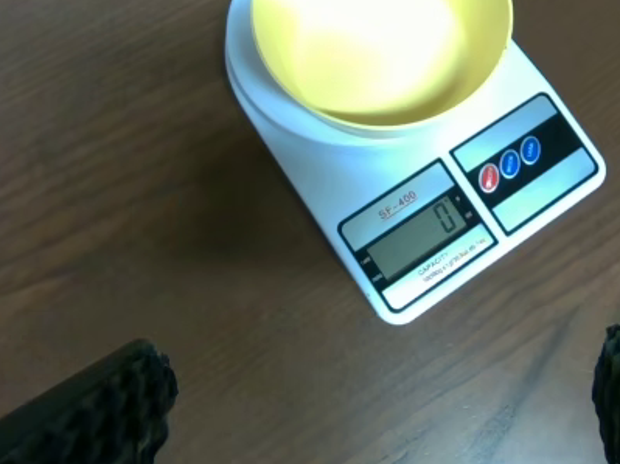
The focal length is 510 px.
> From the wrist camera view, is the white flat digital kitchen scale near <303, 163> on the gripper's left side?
Yes
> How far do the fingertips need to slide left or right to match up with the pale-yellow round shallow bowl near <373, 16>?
0.2in left
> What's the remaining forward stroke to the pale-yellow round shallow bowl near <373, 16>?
8.6in
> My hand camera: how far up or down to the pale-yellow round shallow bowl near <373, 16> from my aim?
1.4in up
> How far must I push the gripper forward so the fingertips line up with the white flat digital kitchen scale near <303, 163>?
7.0in
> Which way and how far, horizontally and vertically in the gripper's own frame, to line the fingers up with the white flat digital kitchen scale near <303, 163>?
1.7in left / 1.4in down
